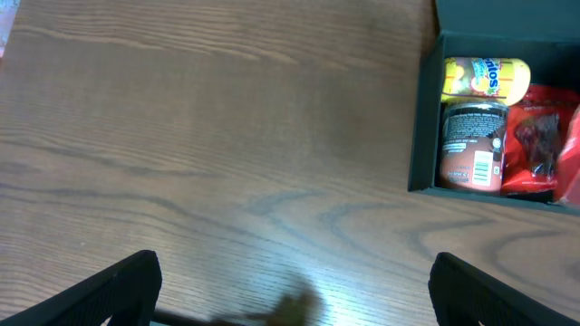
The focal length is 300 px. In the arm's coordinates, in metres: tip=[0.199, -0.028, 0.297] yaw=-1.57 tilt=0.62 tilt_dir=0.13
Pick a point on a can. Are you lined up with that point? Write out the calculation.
Can: at (474, 120)
Going straight down, the gripper lands at: (312, 224)
Error right in the image ≈ 0.186 m
Error up in the image ≈ 0.120 m
Image right, in the arm's axes = (cos(yaw), sin(yaw)) = (cos(-1.57), sin(-1.57)) = (0.001, -1.000)
Image up, in the arm's axes = (-sin(yaw), cos(yaw)) = (1.000, 0.001)
Move = error right * image right + error up * image up = 0.186 * (0.001, -1.000) + 0.120 * (1.000, 0.001) = (0.120, -0.186) m
Goal = tip + move = (0.199, -0.028) + (0.120, -0.186) = (0.319, -0.214) m
Distance to move = sqrt(0.120^2 + (-0.186)^2) = 0.221 m
Lined up (within 0.02 m)? 0.221 >= 0.02, so no
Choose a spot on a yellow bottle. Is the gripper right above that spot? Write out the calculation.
Yellow bottle: at (482, 78)
Going straight down, the gripper lands at: (312, 224)
Error right in the image ≈ 0.204 m
Error up in the image ≈ 0.173 m
Image right, in the arm's axes = (cos(yaw), sin(yaw)) = (cos(-1.57), sin(-1.57)) = (0.001, -1.000)
Image up, in the arm's axes = (-sin(yaw), cos(yaw)) = (1.000, 0.001)
Move = error right * image right + error up * image up = 0.204 * (0.001, -1.000) + 0.173 * (1.000, 0.001) = (0.173, -0.204) m
Goal = tip + move = (0.199, -0.028) + (0.173, -0.204) = (0.372, -0.232) m
Distance to move = sqrt(0.173^2 + (-0.204)^2) = 0.267 m
Lined up (within 0.02 m)? 0.267 >= 0.02, so no
